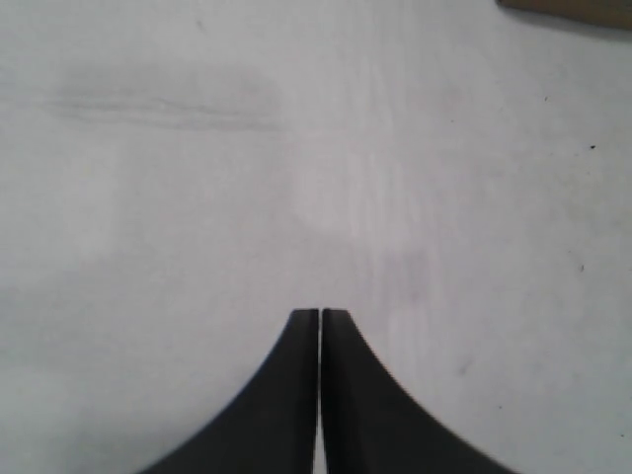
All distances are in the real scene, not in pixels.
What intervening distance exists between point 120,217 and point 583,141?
0.839 feet

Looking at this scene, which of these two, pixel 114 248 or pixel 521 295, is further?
pixel 521 295

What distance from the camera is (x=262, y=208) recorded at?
0.697 feet

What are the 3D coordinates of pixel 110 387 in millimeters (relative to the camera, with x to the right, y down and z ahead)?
(-74, 61, 176)

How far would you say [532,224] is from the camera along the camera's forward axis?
25.9 cm

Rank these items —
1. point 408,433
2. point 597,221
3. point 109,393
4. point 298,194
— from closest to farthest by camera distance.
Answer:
1. point 408,433
2. point 109,393
3. point 298,194
4. point 597,221

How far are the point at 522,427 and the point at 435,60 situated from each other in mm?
188

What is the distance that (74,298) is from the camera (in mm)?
180

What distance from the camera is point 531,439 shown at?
0.740ft

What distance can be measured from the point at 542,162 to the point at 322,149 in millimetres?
131

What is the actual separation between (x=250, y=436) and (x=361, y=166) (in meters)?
0.18

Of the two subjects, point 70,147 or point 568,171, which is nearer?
point 70,147

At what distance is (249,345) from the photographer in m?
0.20

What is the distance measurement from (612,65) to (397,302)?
226 millimetres

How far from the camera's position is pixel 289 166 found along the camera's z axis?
8.73 inches

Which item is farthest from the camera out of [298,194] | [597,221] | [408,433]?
[597,221]

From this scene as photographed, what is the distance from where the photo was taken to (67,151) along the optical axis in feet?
0.63

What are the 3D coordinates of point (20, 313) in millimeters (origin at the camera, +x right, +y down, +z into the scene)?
(-104, 34, 173)

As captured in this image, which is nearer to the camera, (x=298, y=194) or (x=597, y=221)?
(x=298, y=194)

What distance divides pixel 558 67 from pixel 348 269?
0.19 m

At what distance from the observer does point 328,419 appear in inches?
3.85

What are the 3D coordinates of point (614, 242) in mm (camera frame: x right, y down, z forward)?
(167, 15, 276)

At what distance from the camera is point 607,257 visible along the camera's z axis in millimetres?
271
